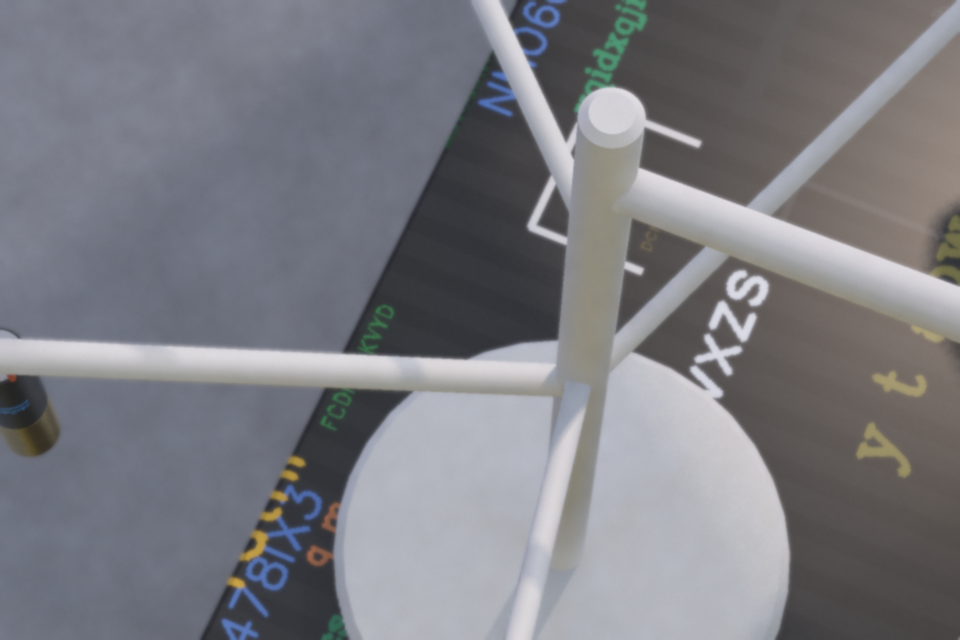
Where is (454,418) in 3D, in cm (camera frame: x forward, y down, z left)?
(74.1, 3.0, 0.8)

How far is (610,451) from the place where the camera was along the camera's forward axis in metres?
0.738

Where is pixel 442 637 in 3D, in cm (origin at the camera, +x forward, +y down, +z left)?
(71.6, 9.2, 1.1)

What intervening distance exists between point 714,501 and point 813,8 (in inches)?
7.06

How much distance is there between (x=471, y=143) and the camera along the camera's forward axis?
2.598 feet

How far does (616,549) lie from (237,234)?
3.124 feet

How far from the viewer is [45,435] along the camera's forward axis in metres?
0.595

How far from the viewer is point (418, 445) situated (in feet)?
2.422

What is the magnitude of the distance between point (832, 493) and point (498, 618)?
111 millimetres

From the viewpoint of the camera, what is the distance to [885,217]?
2.567 ft

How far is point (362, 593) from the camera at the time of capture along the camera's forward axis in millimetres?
721

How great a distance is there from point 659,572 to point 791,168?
17.1 cm

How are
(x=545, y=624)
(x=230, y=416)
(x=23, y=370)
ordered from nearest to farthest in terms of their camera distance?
(x=23, y=370), (x=545, y=624), (x=230, y=416)

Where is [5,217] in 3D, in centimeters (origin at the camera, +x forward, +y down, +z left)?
(165.2, -6.9, 31.7)

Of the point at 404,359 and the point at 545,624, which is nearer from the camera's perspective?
the point at 404,359

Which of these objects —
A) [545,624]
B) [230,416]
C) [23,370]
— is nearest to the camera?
[23,370]

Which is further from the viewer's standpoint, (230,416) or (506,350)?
(230,416)

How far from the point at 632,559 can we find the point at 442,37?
3.339ft

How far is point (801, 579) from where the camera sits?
2.419 ft

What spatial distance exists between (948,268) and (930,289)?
0.324m

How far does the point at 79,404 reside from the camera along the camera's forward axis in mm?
1602

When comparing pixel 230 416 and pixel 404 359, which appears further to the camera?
pixel 230 416

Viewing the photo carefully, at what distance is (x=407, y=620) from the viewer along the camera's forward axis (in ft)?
2.355
